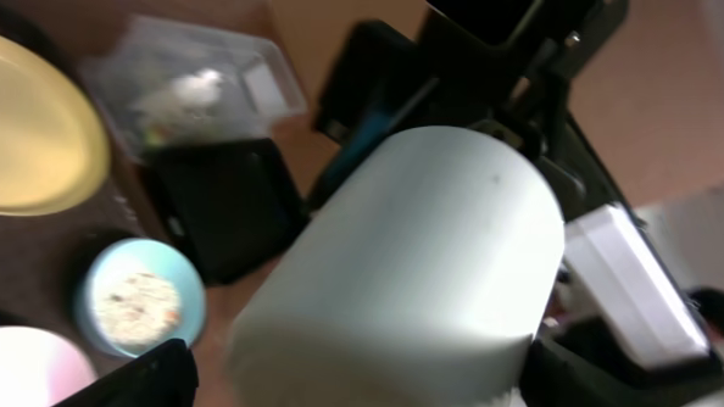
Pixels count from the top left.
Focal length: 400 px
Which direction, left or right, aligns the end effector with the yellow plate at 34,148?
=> left
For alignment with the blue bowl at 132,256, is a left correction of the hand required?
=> yes
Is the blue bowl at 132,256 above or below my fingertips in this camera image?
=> above
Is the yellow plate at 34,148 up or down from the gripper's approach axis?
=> down
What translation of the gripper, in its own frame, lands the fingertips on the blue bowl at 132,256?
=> 23.5 cm left / 14.7 cm down / 28.8 cm forward
